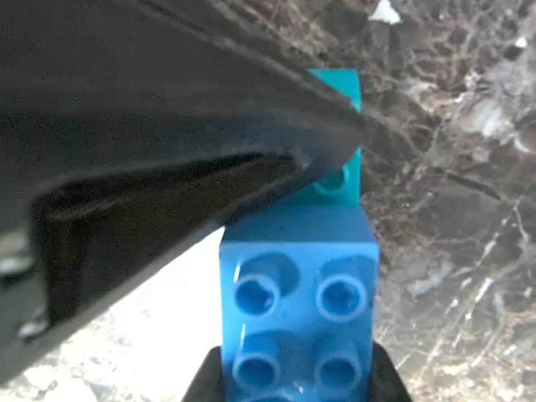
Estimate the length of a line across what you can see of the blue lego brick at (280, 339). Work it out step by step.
Actual size ~ 3.0 cm
Opposite edges: (223, 339), (371, 339)
Size in the image = 371 - 223 = 148 px
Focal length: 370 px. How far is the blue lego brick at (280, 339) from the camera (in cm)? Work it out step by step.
Distance from the camera = focal length * actual size / size in the image = 370 * 3.0 / 148 = 7.5 cm
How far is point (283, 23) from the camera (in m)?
0.108
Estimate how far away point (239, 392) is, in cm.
7.8
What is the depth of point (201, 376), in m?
0.080
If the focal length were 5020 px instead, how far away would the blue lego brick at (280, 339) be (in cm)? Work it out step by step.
Distance from the camera = focal length * actual size / size in the image = 5020 * 3.0 / 148 = 101.8 cm
